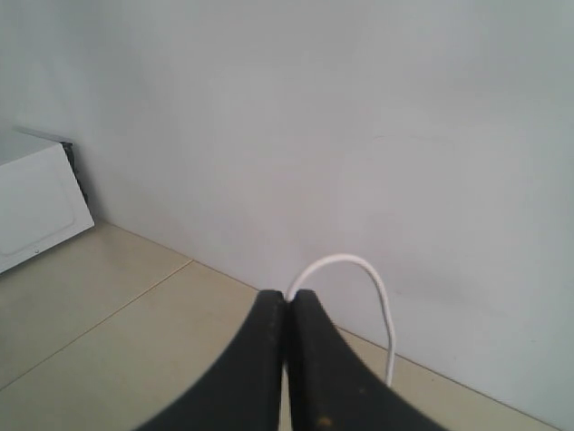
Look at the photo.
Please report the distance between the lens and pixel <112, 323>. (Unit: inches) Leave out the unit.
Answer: 34.8
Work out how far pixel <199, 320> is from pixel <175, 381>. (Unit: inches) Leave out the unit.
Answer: 5.3
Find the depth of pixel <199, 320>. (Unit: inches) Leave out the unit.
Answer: 33.3
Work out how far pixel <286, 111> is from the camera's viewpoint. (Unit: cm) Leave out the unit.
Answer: 61.0
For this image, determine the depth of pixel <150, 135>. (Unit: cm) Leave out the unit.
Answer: 88.7
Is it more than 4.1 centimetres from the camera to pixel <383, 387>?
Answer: yes
